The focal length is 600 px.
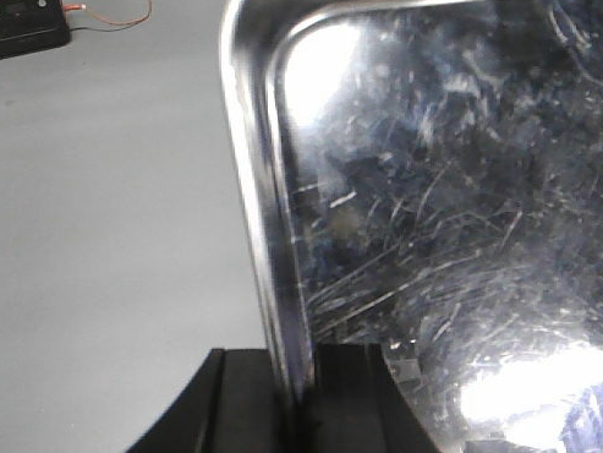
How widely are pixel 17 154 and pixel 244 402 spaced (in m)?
2.092

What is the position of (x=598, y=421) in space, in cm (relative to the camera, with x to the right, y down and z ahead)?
(8.3, 5.4, 17.4)

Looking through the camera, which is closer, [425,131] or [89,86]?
[425,131]

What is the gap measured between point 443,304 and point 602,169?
62mm

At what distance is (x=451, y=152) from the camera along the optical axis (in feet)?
0.542

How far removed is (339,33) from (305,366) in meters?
0.085

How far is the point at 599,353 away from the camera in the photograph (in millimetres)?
177

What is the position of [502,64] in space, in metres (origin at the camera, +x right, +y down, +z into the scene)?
(0.054, -0.044, 0.164)

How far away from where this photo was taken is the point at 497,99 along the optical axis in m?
0.165

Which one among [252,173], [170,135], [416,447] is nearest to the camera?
[416,447]

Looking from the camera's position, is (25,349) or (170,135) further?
(170,135)

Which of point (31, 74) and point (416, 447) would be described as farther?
point (31, 74)

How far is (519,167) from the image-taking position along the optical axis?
17.1cm

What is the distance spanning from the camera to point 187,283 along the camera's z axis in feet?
4.950

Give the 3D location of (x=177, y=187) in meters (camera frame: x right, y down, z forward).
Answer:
(-0.376, -0.117, 1.823)

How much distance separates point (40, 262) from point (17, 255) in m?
0.085

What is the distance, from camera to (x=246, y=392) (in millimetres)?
101

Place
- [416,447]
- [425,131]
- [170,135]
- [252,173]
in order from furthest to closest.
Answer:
[170,135]
[425,131]
[252,173]
[416,447]

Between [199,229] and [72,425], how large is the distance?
0.620m

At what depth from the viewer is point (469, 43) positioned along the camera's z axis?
0.161 m

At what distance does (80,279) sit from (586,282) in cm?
144.0

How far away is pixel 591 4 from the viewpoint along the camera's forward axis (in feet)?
0.545

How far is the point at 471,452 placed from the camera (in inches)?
6.65
